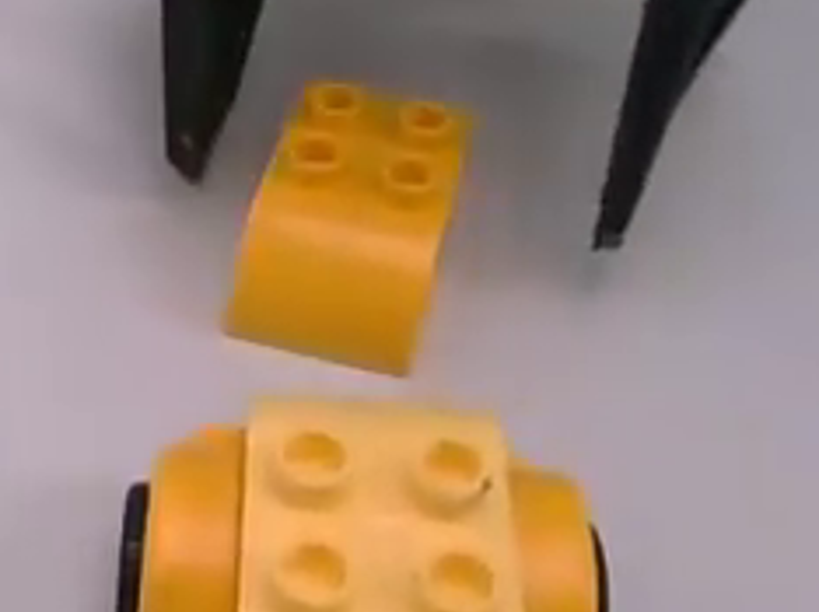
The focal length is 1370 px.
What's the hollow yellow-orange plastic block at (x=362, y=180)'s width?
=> About 3.1 centimeters
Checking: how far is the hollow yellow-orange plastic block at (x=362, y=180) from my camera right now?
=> About 22.9 centimeters
